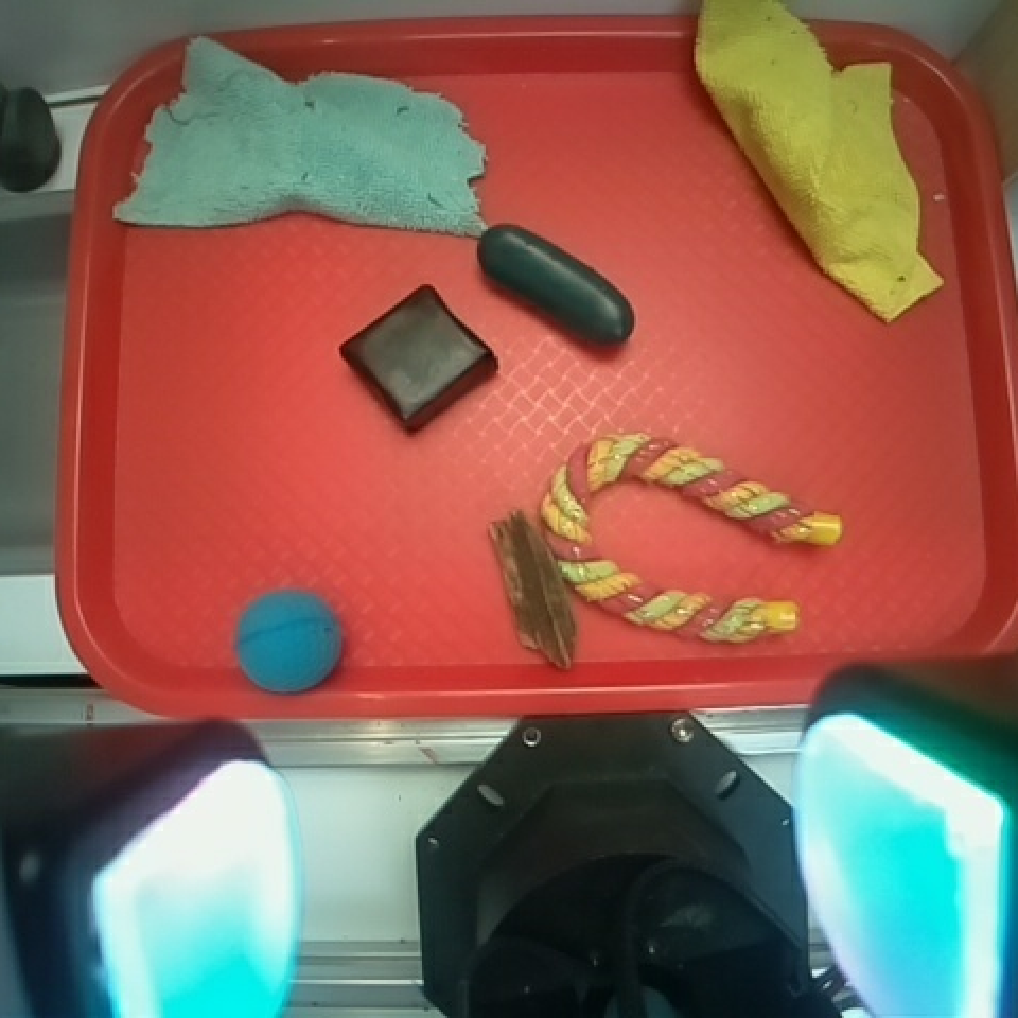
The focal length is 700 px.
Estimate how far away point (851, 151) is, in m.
0.295
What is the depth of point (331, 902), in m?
0.280
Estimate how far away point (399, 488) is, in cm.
29.3
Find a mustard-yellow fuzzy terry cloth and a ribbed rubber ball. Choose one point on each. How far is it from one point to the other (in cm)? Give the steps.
Mustard-yellow fuzzy terry cloth: at (823, 145), depth ≈ 28.0 cm
Ribbed rubber ball: at (287, 643), depth ≈ 26.1 cm
Difference in the image plane ≈ 29.2 cm
Depth difference = 28.0 - 26.1 = 1.9 cm
Total distance = sqrt(difference in the image plane^2 + depth difference^2) = sqrt(29.2^2 + 1.9^2) = 29.3 cm
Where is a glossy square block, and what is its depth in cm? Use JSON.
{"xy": [416, 357], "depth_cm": 28.1}
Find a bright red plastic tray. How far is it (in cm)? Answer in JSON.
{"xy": [230, 446], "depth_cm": 29.6}
